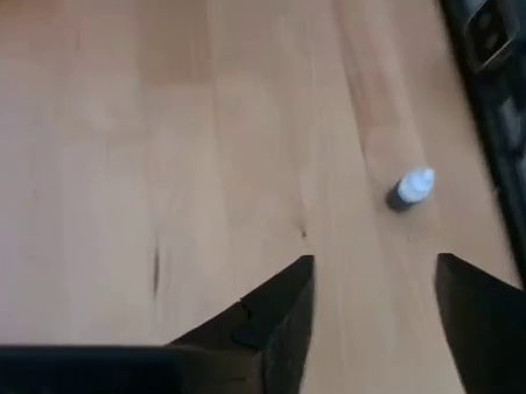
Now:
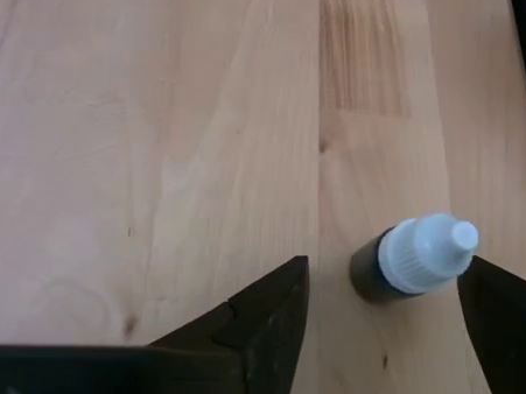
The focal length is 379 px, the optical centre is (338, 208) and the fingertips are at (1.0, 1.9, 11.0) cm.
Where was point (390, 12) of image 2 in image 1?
[380, 67]
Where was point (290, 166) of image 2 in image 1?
[350, 159]
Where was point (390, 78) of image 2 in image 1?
[386, 104]
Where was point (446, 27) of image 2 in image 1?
[411, 66]
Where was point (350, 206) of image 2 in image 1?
[380, 172]
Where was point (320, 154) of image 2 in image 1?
[362, 151]
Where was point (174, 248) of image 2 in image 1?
[312, 201]
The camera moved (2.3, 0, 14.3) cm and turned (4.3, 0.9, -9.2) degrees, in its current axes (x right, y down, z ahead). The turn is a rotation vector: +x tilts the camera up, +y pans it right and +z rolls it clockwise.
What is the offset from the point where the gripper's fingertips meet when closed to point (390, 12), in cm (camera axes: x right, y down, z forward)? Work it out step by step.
Same point in image 1: (380, 67)
Lens distortion: small
With the camera's turn undone = (380, 67) rotated by (-4.3, -0.9, 9.2) degrees = (392, 106)
Disparity in y = 106 − 12 = 94 px
Pixels from centre = 106 − 208 = -102 px
Depth = (focal length × move down − pixels from centre × move ahead) ÷ disparity = (379 × 0 − (-102) × 14.3) ÷ 94 = (0 − (-1458.6)) ÷ 94 = 1458.6 ÷ 94 = 15.5 cm
Right of the camera = (x − centre x) × depth ÷ focal length = (390 − 338) × 15.5 ÷ 379 = 2.1 cm
Down from the camera = (y − centre y) × depth ÷ focal length = (12 − 208) × 15.5 ÷ 379 = -8.0 cm
Offset = (right, down, depth) − fingertips = (2.1, -8.0, 15.5) − (1.0, 1.9, 11.0) = (1.1, -9.9, 4.5) cm
If I closed now, would that point be between the fingertips? no
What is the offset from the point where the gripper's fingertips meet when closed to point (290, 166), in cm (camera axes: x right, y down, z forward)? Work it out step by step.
Same point in image 1: (350, 159)
Lens distortion: small
With the camera's turn undone = (350, 159) rotated by (-4.3, -0.9, 9.2) degrees = (349, 190)
Disparity in x = 349 − 290 = 59 px
Pixels from centre = 349 − 338 = 11 px
Depth = (focal length × move right − pixels from centre × move ahead) ÷ disparity = (379 × 2.3 − 11 × 14.3) ÷ 59 = (871.7 − 157.3) ÷ 59 = 714.4 ÷ 59 = 12.1 cm
Right of the camera = (x − centre x) × depth ÷ focal length = (290 − 338) × 12.1 ÷ 379 = -1.5 cm
Down from the camera = (y − centre y) × depth ÷ focal length = (166 − 208) × 12.1 ÷ 379 = -1.3 cm
Offset = (right, down, depth) − fingertips = (-1.5, -1.3, 12.1) − (1.0, 1.9, 11.0) = (-2.5, -3.2, 1.1) cm
If I closed now, would that point be between the fingertips? no
